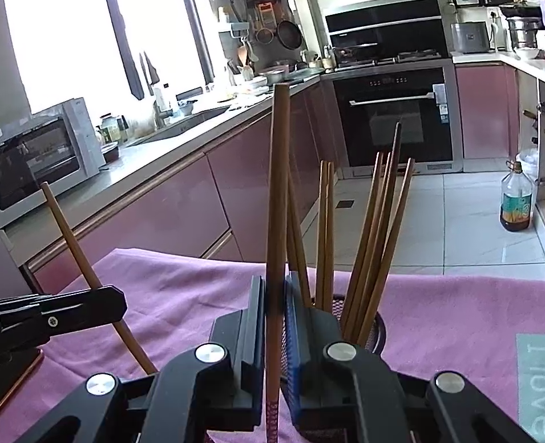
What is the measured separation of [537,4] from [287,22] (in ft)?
6.26

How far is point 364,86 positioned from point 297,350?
7.527 feet

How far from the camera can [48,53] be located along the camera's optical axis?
1186 millimetres

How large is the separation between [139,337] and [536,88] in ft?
5.87

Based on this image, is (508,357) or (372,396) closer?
(372,396)

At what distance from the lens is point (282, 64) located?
2514 mm

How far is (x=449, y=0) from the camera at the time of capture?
6.376 feet

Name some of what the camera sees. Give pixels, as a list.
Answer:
- mesh holder (375,327)

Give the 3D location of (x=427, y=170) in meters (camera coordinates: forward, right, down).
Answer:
(2.213, 1.058, -0.337)

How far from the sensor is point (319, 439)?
238 mm

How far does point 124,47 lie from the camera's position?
5.158ft

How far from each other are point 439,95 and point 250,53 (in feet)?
4.32

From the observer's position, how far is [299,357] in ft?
0.26

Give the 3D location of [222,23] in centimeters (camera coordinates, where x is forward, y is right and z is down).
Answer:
(207.0, -33.9, -132.9)

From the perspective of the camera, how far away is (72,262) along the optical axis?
2.332 feet

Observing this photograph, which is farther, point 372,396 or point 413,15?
point 413,15

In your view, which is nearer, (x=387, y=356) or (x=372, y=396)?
(x=372, y=396)

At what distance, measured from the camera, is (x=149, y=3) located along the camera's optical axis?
68.06 inches
